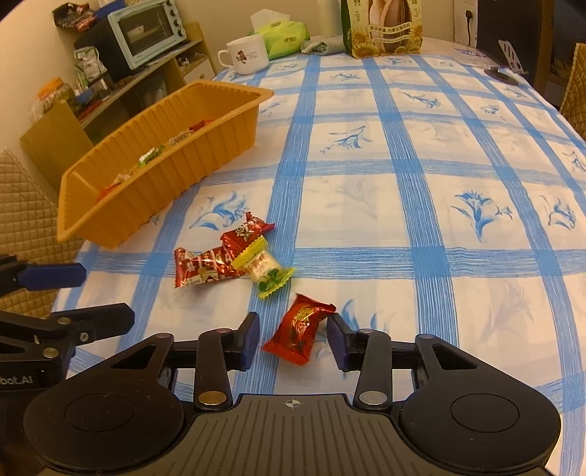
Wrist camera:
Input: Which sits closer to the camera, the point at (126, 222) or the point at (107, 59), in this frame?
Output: The point at (126, 222)
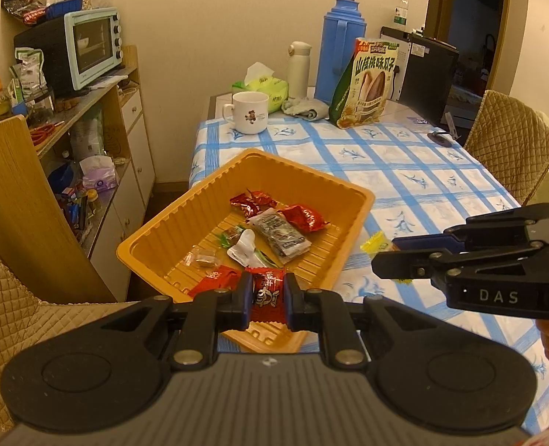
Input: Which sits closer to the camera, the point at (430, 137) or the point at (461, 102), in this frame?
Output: The point at (430, 137)
